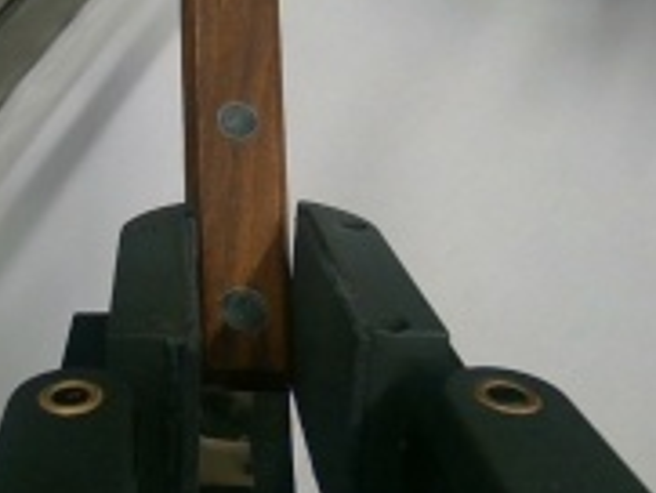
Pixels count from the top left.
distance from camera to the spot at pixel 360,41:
25.9 cm.
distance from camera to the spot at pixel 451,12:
27.5 cm.
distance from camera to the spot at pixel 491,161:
24.5 cm.
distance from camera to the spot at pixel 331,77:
24.8 cm.
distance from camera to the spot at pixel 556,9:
28.7 cm.
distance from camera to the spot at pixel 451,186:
23.7 cm.
